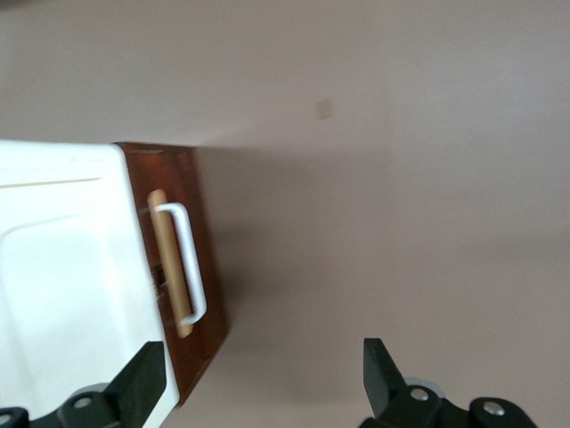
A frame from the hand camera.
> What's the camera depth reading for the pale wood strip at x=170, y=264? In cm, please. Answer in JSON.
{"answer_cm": 46.5}
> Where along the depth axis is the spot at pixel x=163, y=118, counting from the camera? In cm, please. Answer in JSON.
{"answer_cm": 59.1}
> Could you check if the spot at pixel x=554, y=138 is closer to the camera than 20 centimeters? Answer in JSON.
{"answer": false}
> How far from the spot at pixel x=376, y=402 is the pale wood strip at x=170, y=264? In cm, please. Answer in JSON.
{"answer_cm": 38.6}
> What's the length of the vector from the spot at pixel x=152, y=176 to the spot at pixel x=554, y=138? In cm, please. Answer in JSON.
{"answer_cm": 57.6}
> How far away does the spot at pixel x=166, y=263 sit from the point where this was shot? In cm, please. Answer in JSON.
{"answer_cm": 46.0}
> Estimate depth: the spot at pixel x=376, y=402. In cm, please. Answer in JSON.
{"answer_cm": 12.9}
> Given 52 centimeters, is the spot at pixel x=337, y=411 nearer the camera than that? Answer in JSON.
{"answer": false}
